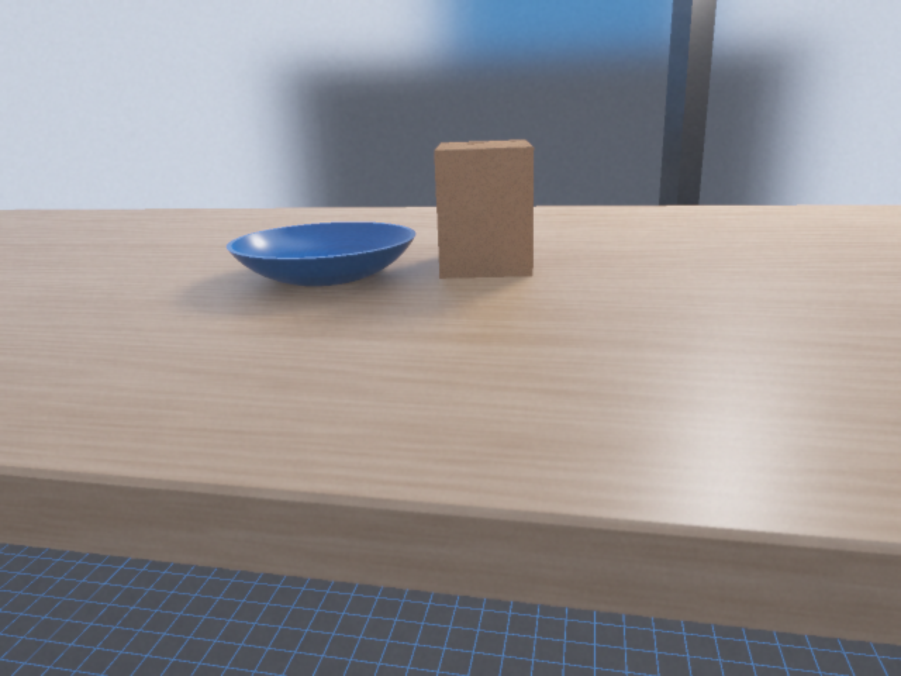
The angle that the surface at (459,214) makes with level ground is 90°.
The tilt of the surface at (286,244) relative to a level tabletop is 44°.
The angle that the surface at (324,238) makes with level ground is 46°.
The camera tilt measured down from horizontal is 20°.
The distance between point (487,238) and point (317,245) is 13 cm.
